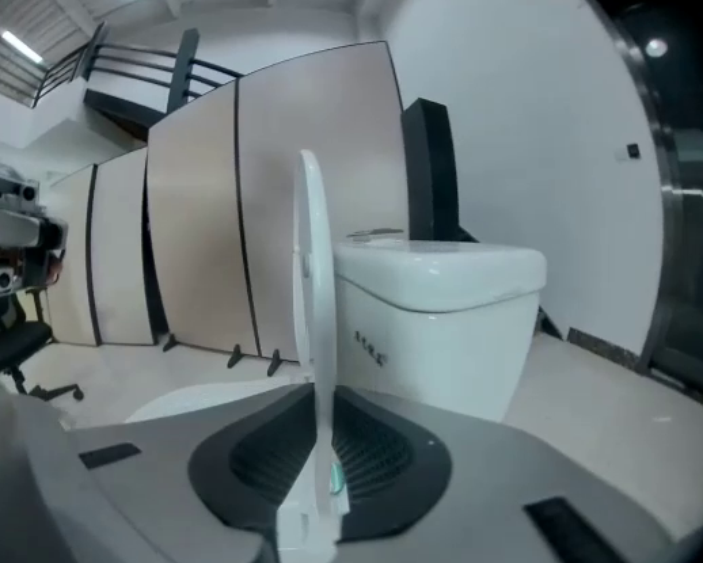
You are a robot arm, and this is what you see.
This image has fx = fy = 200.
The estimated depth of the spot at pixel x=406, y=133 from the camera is 79.8 centimeters.
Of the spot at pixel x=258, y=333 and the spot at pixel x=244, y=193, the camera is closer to the spot at pixel x=244, y=193.
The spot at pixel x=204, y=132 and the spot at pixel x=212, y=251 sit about 77.2 centimeters from each other.
